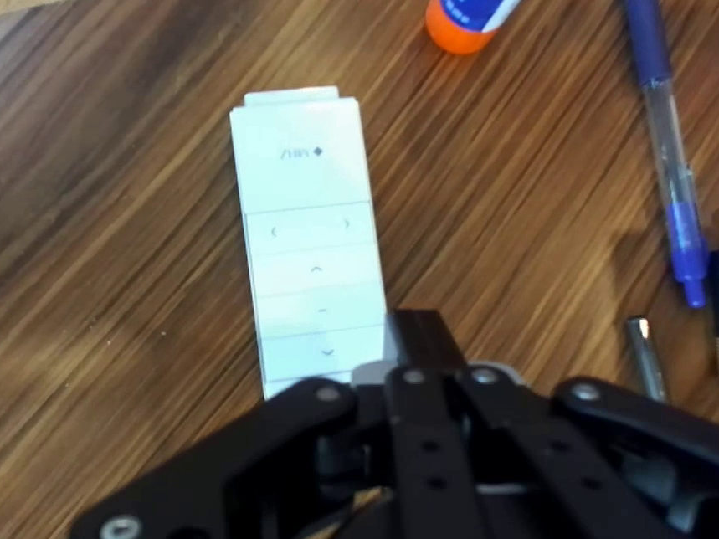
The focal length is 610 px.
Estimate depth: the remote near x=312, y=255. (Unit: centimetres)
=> 20.2 cm
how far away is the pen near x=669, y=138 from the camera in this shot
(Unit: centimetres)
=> 23.9 cm
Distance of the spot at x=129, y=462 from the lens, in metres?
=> 0.196 m
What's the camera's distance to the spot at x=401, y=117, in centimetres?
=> 22.9 cm
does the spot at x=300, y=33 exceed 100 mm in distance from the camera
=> yes
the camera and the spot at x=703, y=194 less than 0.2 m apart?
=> no
